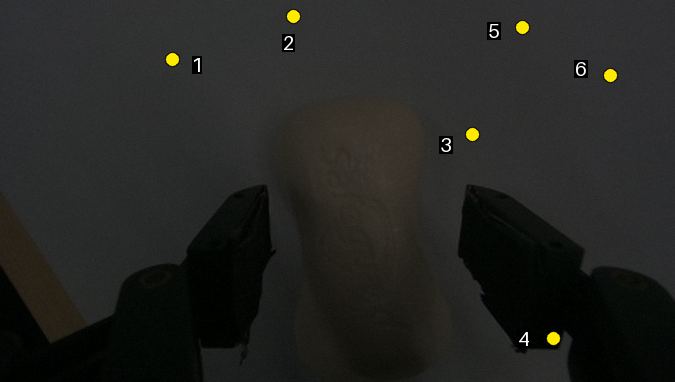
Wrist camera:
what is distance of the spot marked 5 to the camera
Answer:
14.4 centimeters
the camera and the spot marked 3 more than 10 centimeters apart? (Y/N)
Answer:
Y
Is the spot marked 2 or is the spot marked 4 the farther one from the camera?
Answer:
the spot marked 2
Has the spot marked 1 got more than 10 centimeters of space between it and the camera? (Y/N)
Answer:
Y
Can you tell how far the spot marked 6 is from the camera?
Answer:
14.1 centimeters
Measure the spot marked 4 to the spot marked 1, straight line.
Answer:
16.2 centimeters
